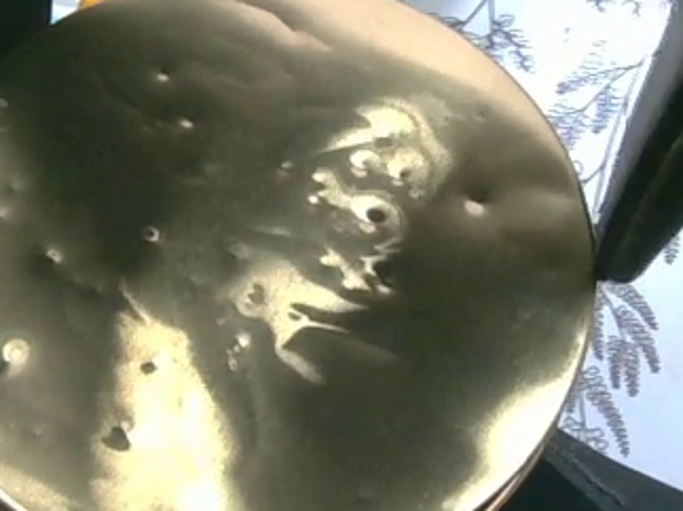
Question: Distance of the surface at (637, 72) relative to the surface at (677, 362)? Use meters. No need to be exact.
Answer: 0.07 meters

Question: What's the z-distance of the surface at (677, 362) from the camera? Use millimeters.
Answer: 170 millimeters

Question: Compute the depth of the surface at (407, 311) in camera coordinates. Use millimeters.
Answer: 92 millimeters

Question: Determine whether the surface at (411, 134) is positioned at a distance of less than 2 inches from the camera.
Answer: Nope

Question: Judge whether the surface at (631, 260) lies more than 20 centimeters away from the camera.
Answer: Nope

